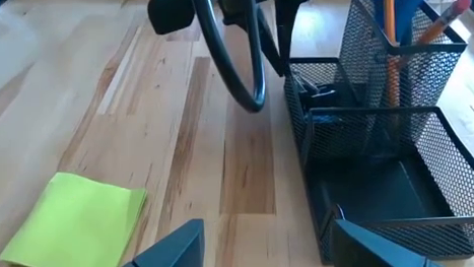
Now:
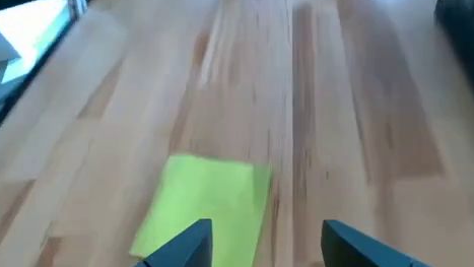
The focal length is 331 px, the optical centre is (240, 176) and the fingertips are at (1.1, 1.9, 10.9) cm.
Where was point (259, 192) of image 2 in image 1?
[132, 212]
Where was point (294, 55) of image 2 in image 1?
[187, 100]
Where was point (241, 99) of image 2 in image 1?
[133, 131]
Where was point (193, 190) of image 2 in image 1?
[72, 205]
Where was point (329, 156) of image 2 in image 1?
[195, 189]
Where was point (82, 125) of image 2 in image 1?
out of view
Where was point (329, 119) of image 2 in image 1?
[202, 159]
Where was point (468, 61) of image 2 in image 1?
[296, 133]
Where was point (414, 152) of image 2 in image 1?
[258, 194]
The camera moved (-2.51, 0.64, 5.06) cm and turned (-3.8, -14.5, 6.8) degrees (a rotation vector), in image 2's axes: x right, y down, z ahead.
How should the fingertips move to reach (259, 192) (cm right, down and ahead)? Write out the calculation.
In image 1: (132, 212)
Lens distortion: small
Corrected for the turn = (132, 212) rotated by (3.8, 14.5, -6.8) degrees = (223, 196)
Shift in x = 223 − 259 = -36 px
Pixels from centre = 223 − 240 = -17 px
Depth = (focal length × move right − pixels from centre × move ahead) ÷ shift = (331 × (-2.51) − (-17) × 5.06) ÷ (-36) = (-830.81 − (-86.02)) ÷ (-36) = -744.79 ÷ (-36) = 20.7 cm
Right of the camera = (x − centre x) × depth ÷ focal length = (259 − 240) × 20.7 ÷ 331 = 1.2 cm
Down from the camera = (y − centre y) × depth ÷ focal length = (192 − 176) × 20.7 ÷ 331 = 1.0 cm
Offset = (right, down, depth) − fingertips = (1.2, 1.0, 20.7) − (1.1, 1.9, 10.9) = (0.1, -0.9, 9.8) cm
Is that point where the fingertips would close? no
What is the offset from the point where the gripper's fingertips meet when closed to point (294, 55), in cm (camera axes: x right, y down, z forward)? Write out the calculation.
In image 1: (187, 100)
Lens distortion: small
Corrected for the turn = (187, 100) rotated by (3.8, 14.5, -6.8) degrees = (261, 79)
Shift in x = 261 − 294 = -33 px
Pixels from centre = 261 − 240 = 21 px
Depth = (focal length × move right − pixels from centre × move ahead) ÷ shift = (331 × (-2.51) − 21 × 5.06) ÷ (-33) = (-830.81 − 106.26) ÷ (-33) = -937.07 ÷ (-33) = 28.4 cm
Right of the camera = (x − centre x) × depth ÷ focal length = (294 − 240) × 28.4 ÷ 331 = 4.6 cm
Down from the camera = (y − centre y) × depth ÷ focal length = (55 − 176) × 28.4 ÷ 331 = -10.4 cm
Offset = (right, down, depth) − fingertips = (4.6, -10.4, 28.4) − (1.1, 1.9, 10.9) = (3.5, -12.3, 17.5) cm
Is that point where the fingertips would close? no
